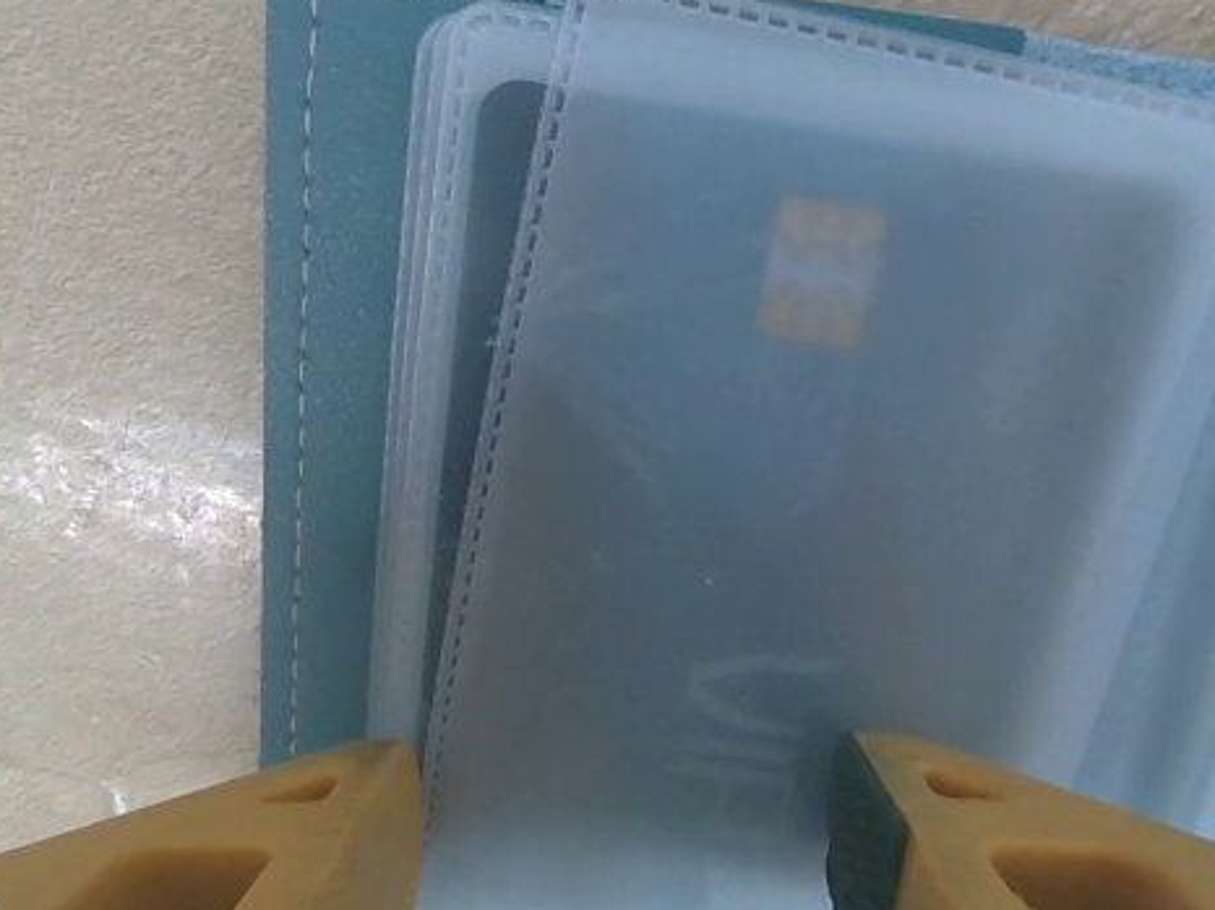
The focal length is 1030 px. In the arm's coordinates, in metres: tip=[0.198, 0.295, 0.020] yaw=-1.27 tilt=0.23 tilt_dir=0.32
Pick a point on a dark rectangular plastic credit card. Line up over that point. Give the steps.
Dark rectangular plastic credit card: at (840, 580)
Going straight down, the gripper lands at: (632, 765)
Gap right in the image ≈ 0.018 m
Gap up in the image ≈ 0.018 m
Image right, in the arm's axes = (cos(yaw), sin(yaw)) = (cos(-1.27), sin(-1.27)) = (0.296, -0.955)
Image up, in the arm's axes = (-sin(yaw), cos(yaw)) = (0.955, 0.296)
Move = gap right × image right + gap up × image up = 0.018 × (0.296, -0.955) + 0.018 × (0.955, 0.296) = (0.023, -0.012) m
Goal = tip + move = (0.198, 0.295) + (0.023, -0.012) = (0.221, 0.283) m
Length of the move = √(0.023² + (-0.012)²) = 0.026 m
Lined up before the move (within 0.02 m)? 0.026 ≥ 0.02, so no
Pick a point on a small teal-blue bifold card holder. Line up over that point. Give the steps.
Small teal-blue bifold card holder: at (332, 316)
Going straight down, the gripper lands at: (632, 765)
Gap right in the image ≈ -0.026 m
Gap up in the image ≈ 0.042 m
Image right, in the arm's axes = (cos(yaw), sin(yaw)) = (cos(-1.27), sin(-1.27)) = (0.296, -0.955)
Image up, in the arm's axes = (-sin(yaw), cos(yaw)) = (0.955, 0.296)
Move = gap right × image right + gap up × image up = -0.026 × (0.296, -0.955) + 0.042 × (0.955, 0.296) = (0.032, 0.037) m
Goal = tip + move = (0.198, 0.295) + (0.032, 0.037) = (0.230, 0.332) m
Length of the move = √(0.032² + 0.037²) = 0.049 m
Lined up before the move (within 0.02 m)? 0.049 ≥ 0.02, so no
